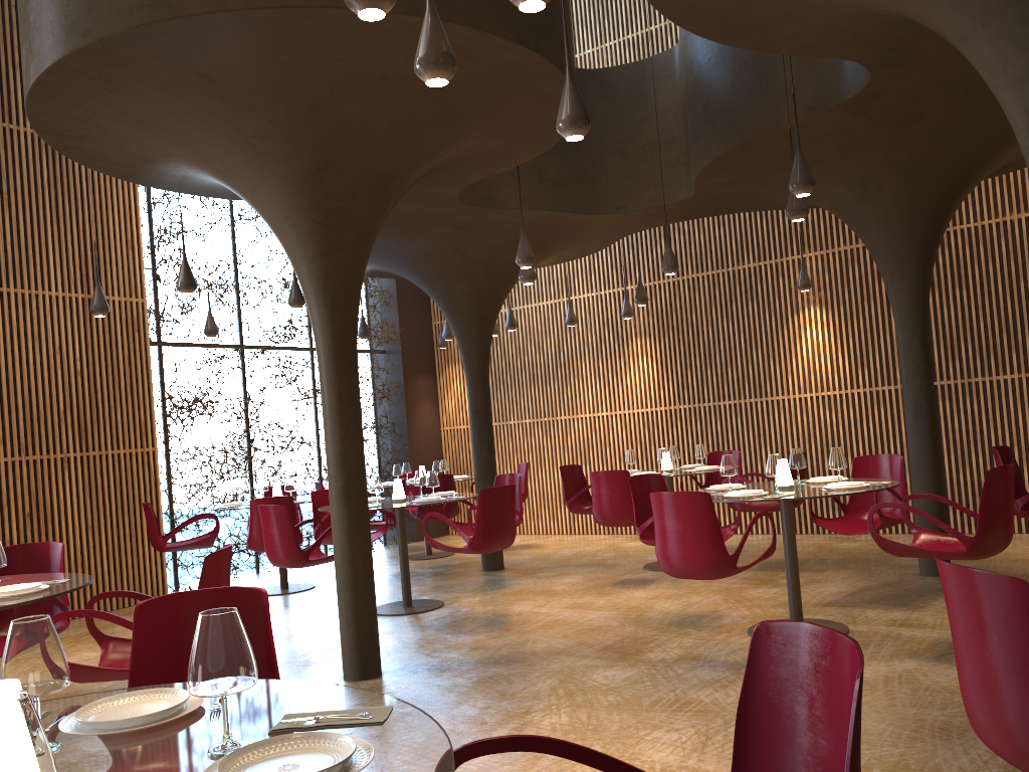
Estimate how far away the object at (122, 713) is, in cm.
219.2
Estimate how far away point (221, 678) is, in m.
1.821
